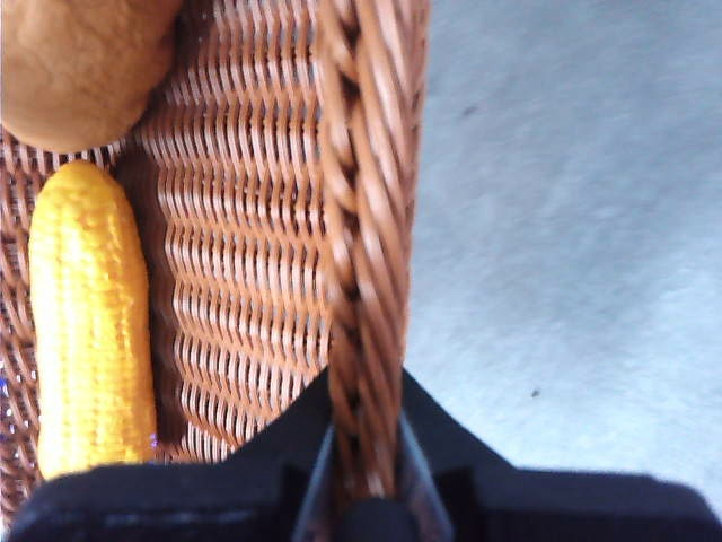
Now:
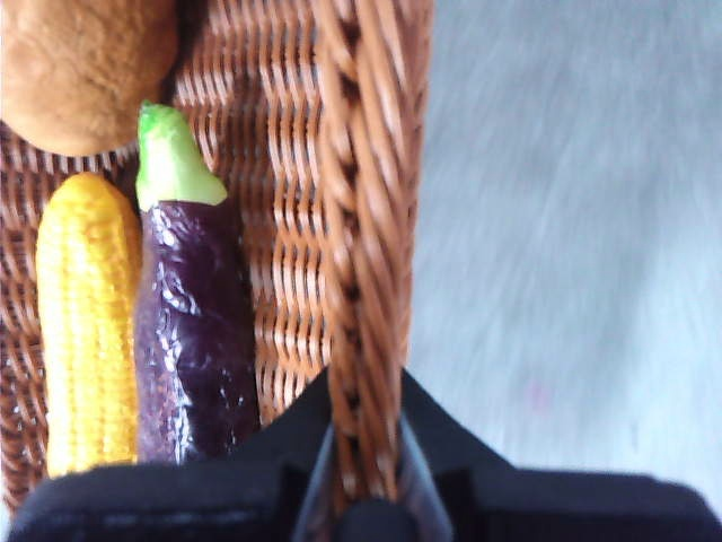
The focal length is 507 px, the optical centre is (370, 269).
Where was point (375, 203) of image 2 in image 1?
moved
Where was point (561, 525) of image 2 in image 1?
on the gripper
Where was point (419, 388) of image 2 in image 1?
on the gripper
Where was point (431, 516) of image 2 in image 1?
on the gripper
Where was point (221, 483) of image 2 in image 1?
on the gripper
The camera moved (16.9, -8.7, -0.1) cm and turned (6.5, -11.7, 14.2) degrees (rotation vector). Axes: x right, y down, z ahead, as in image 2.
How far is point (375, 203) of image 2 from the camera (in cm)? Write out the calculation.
Same point in image 1: it moved, so can't triangulate
Estimated depth: about 8.7 cm
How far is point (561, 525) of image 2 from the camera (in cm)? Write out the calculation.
Same point in image 1: it moves with the camera, so can't triangulate
Estimated depth: about 5.2 cm
